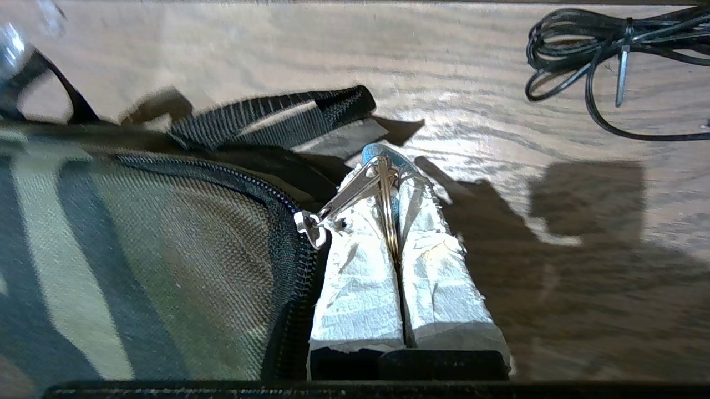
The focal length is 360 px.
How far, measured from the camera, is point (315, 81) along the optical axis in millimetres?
278

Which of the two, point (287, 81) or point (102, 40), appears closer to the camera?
point (287, 81)

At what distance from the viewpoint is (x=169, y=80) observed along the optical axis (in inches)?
13.00

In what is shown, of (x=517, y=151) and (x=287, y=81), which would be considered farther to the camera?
(x=287, y=81)

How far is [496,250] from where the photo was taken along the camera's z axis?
0.781 feet

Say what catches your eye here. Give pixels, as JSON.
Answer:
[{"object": "camouflage bag", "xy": [138, 261]}, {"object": "coiled black cable", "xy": [582, 61]}]

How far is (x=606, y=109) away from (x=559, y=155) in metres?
0.037

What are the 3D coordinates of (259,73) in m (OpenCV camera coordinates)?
(-0.080, -0.105, 0.294)

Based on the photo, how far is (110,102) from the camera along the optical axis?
355 millimetres

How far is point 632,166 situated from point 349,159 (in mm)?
181

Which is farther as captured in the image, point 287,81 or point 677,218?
point 287,81

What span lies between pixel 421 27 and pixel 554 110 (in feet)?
0.344

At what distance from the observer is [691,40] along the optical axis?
0.196m

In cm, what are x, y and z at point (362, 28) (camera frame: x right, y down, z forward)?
(0.4, -12.7, 26.2)

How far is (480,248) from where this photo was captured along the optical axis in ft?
0.791

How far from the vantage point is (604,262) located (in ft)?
0.715

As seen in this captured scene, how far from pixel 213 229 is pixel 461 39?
0.209m

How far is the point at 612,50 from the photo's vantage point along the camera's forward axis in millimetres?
211
